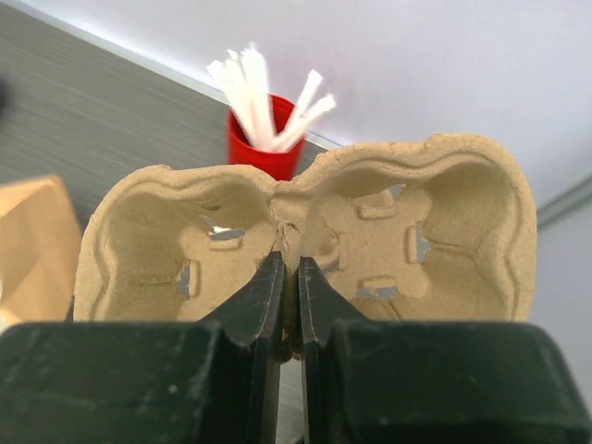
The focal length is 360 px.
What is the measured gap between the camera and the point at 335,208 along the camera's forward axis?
15.9 centimetres

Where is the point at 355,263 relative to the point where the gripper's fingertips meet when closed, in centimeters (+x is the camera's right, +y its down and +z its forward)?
(3.0, 0.1, 2.1)

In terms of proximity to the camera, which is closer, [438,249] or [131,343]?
[131,343]

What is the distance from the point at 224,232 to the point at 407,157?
102mm

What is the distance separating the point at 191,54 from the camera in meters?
0.663

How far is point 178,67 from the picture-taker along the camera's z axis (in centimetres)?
69.6

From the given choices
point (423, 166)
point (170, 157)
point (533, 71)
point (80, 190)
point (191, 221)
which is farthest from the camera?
point (170, 157)

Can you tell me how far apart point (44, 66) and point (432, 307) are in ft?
2.537

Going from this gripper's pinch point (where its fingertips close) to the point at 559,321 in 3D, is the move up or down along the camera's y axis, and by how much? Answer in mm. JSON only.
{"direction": "down", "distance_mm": 121}

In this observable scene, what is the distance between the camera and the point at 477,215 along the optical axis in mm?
155

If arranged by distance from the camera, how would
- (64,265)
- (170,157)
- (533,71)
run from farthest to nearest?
(170,157), (533,71), (64,265)

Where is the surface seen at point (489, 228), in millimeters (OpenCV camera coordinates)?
(81, 3, 152)

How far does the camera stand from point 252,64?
0.442 metres

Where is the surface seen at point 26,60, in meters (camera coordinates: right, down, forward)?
(-0.486, -0.289, 0.643)

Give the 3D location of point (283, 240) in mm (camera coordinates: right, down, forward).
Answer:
(-5, 7, 134)

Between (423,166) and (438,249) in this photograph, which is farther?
(438,249)

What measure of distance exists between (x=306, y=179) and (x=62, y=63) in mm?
735

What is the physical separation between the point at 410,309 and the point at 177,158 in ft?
1.727

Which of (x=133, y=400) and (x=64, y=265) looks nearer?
(x=133, y=400)

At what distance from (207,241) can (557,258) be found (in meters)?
0.586

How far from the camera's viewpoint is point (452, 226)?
6.48 inches

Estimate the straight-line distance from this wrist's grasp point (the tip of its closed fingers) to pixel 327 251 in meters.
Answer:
0.023

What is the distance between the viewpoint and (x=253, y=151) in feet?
1.509

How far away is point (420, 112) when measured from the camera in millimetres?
580

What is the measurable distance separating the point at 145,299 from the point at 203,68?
60.7 cm

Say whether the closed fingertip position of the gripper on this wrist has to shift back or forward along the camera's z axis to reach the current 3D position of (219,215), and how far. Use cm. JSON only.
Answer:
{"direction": "forward", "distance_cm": 2.7}

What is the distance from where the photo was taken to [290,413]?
462mm
